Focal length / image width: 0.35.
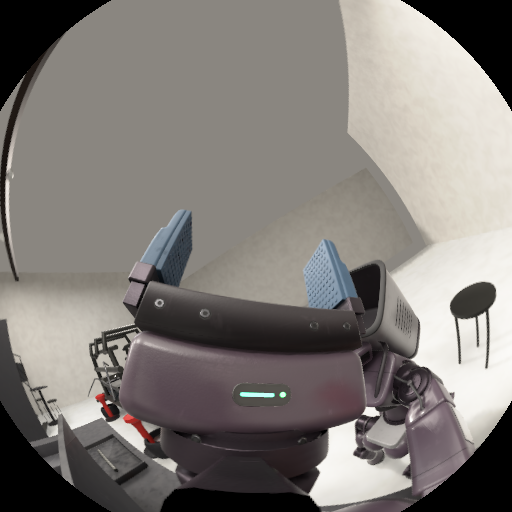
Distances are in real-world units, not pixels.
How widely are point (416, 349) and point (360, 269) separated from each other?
0.400 metres

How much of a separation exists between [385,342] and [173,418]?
50.8 cm

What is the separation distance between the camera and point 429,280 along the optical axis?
2.342m

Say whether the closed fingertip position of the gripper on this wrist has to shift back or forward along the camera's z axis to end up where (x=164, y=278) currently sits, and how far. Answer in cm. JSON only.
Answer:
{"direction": "back", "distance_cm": 5.0}

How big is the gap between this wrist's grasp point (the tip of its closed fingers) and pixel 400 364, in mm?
530

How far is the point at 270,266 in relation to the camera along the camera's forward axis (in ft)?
30.216

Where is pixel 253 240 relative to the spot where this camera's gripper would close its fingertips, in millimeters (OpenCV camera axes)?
(-135, -835, 9495)

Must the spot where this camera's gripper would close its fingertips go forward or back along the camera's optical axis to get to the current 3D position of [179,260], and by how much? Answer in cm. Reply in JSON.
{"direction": "back", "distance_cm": 2.6}

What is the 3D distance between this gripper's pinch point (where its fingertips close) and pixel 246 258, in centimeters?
962.8

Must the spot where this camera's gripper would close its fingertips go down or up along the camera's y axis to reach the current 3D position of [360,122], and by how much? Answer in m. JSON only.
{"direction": "up", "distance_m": 4.761}

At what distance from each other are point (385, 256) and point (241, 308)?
9.355 m

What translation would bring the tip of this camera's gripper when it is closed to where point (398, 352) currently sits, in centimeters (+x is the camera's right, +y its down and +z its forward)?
(45.2, 31.4, 24.1)

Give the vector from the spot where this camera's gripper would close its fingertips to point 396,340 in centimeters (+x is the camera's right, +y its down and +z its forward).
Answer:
(38.5, 24.0, 20.6)

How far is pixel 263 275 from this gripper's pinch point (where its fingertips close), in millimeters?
9272

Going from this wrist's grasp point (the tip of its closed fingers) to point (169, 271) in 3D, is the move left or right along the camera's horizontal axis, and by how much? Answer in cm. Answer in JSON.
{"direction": "left", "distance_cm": 4.5}

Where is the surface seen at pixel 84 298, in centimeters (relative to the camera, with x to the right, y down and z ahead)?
(-792.2, 196.3, 527.5)

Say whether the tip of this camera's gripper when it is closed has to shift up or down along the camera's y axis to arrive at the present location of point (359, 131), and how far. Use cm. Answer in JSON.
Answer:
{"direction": "up", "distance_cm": 472.7}

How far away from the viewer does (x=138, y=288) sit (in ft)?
0.214

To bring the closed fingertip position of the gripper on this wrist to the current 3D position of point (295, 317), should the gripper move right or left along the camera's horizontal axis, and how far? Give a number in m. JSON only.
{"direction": "right", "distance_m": 0.017}

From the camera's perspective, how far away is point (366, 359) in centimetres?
34.4
